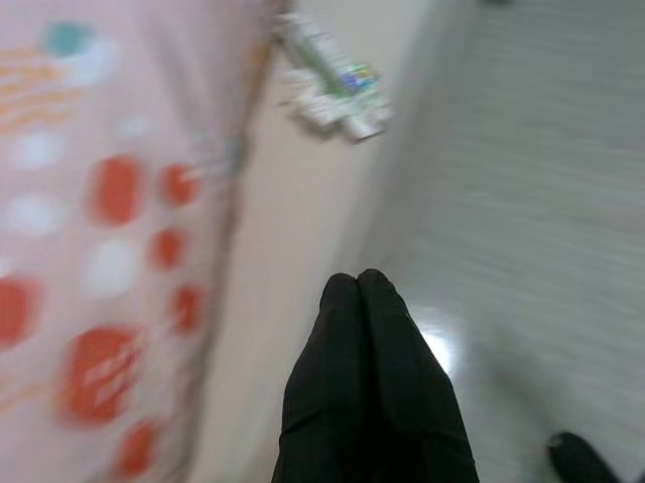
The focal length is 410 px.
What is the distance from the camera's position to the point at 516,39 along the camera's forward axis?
3.081 feet

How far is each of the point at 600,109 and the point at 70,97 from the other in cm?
99.1

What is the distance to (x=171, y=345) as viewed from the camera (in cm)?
21.7

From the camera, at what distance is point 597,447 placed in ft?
2.090

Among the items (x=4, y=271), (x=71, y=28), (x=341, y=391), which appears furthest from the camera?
(x=71, y=28)

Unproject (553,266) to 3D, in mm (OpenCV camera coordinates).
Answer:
(444, 47, 796)

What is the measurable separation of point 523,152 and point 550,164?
0.059 m

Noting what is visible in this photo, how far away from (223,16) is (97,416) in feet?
0.834

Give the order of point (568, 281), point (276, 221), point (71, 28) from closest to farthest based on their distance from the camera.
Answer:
point (71, 28) → point (276, 221) → point (568, 281)

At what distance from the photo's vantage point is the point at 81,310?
7.49 inches

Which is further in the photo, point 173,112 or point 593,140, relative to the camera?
point 593,140

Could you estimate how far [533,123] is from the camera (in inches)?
34.07

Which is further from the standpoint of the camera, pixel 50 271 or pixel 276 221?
pixel 276 221

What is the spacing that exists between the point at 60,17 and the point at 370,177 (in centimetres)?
23.0

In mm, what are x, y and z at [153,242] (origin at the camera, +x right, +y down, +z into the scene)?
(-91, 0, 215)

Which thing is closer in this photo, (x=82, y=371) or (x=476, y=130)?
(x=82, y=371)

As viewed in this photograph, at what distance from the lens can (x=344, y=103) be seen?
0.355 meters

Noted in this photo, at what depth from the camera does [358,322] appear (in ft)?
0.255

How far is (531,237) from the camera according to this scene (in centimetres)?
80.8

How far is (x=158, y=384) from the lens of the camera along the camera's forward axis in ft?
0.686

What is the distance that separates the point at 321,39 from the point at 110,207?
0.880 ft

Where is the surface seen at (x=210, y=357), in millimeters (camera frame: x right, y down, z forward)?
(-77, 78, 274)

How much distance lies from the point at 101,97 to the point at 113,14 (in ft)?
0.190
